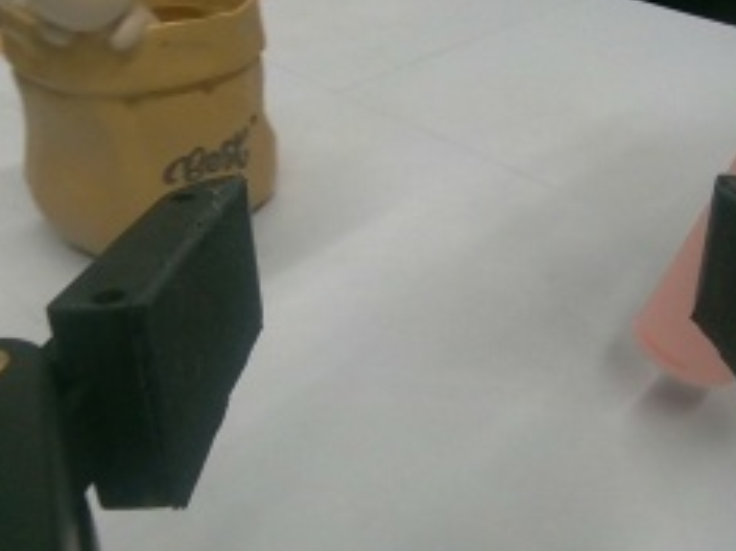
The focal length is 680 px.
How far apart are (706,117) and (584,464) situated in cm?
24.2

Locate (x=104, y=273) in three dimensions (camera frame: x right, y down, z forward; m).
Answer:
(-0.030, 0.000, 0.082)

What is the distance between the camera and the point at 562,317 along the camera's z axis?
0.219 metres

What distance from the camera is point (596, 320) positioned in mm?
218

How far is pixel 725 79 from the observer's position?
0.375 metres

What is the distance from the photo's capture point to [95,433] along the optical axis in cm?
7.9

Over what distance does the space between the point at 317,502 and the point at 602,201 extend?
0.574 feet

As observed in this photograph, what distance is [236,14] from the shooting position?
0.217 meters

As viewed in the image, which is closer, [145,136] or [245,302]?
[245,302]

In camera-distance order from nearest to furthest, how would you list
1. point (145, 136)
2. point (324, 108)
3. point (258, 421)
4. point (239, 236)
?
point (239, 236) < point (258, 421) < point (145, 136) < point (324, 108)

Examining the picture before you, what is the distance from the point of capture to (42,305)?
0.739ft

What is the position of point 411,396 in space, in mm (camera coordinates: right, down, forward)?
(13, 34, 194)

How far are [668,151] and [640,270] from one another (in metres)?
0.100

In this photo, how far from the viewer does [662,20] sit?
451 millimetres

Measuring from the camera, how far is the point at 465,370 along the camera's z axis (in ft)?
0.660

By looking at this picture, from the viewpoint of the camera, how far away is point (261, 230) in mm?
257

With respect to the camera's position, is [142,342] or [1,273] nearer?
[142,342]

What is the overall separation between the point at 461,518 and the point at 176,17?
0.666 ft

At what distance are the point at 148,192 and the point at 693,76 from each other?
1.035 feet

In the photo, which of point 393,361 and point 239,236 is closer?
point 239,236

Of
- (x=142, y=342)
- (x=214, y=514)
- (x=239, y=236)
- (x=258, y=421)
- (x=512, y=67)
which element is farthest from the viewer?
(x=512, y=67)

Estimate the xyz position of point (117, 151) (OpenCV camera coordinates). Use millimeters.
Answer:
(-74, -37, 213)

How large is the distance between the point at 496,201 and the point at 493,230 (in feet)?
0.068
